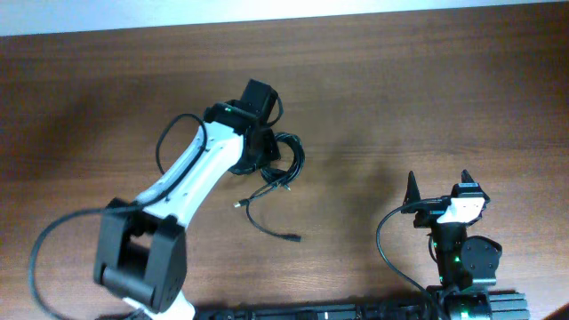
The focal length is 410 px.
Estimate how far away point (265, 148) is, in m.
0.769
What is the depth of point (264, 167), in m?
0.788
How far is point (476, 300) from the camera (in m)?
0.645
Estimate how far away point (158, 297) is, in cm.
46.0
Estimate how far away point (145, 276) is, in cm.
46.6
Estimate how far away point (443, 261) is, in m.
0.678
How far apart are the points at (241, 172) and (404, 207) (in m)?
0.308
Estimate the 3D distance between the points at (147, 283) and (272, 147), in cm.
37.6
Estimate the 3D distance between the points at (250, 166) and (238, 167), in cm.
2.2
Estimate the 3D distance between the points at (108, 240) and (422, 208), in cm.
50.2
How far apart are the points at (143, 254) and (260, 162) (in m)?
0.330
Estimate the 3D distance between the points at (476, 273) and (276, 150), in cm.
39.0
